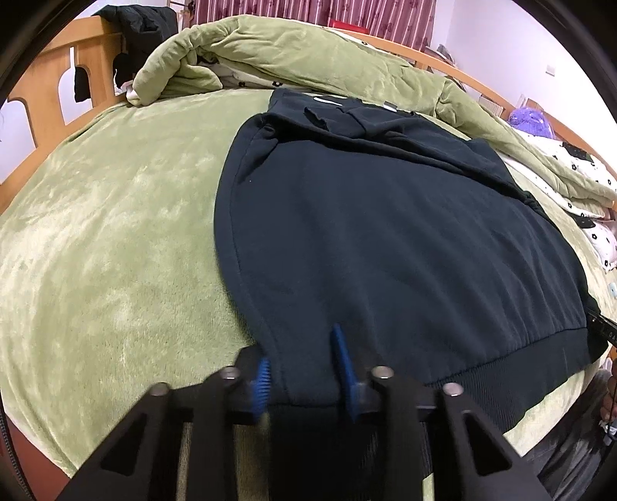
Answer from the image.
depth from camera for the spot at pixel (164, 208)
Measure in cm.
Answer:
Roughly 16.3 centimetres.
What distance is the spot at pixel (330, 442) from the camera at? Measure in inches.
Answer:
Roughly 3.2 inches.
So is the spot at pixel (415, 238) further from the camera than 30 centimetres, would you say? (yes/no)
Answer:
No.
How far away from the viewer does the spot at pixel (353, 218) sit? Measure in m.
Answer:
Roughly 0.171 metres.
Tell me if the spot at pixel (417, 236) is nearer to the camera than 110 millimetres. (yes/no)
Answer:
No.
